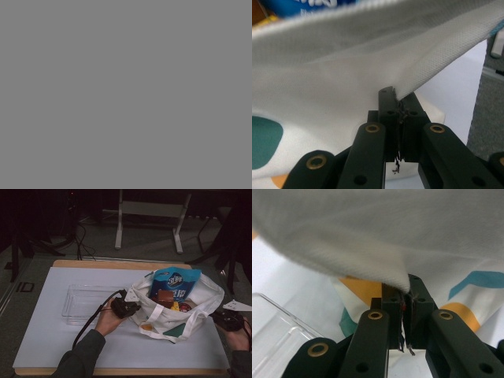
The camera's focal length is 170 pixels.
1. Which is closest to the camera between the surface at (268,336) and the surface at (423,295)?
[A] the surface at (423,295)
[B] the surface at (268,336)
A
2. Say the depth of the surface at (345,309).
[A] 824 mm
[B] 205 mm
[C] 102 mm
[D] 411 mm
B
3. Please determine how far apart the surface at (268,336) and the surface at (488,324) are.
[A] 580 mm
[B] 389 mm
[C] 260 mm
C
4. What is the depth value of the surface at (384,323)?
[A] 17 mm
[B] 35 mm
[C] 69 mm
C
5. In the actual world, the surface at (288,328) is how far from the surface at (423,295)?
[A] 127 mm
[B] 191 mm
B
6. Who is nearer to the camera, the surface at (267,259) or the surface at (488,324)?
[A] the surface at (267,259)
[B] the surface at (488,324)
B
7. What's the camera depth reading for the surface at (288,328)?
[A] 212 mm
[B] 616 mm
[C] 362 mm
A
